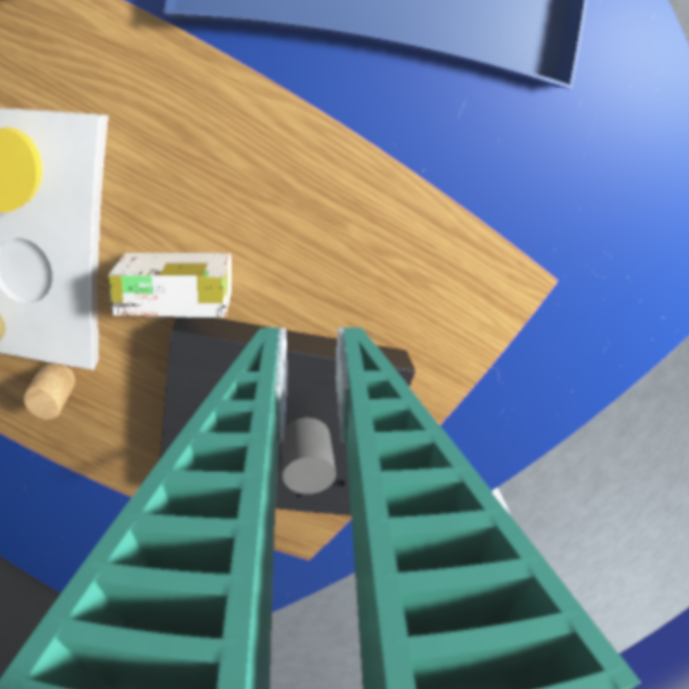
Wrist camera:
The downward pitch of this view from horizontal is 59°.
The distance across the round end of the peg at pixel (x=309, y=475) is 0.03 m.
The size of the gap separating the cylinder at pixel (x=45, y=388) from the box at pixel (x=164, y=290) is 0.08 m.
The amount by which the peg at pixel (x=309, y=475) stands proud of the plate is 0.04 m.
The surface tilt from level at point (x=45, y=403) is 1°.
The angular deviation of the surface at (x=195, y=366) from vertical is 90°.
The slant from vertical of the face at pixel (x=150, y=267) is 1°.
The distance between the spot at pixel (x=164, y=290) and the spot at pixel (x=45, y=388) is 0.12 m.
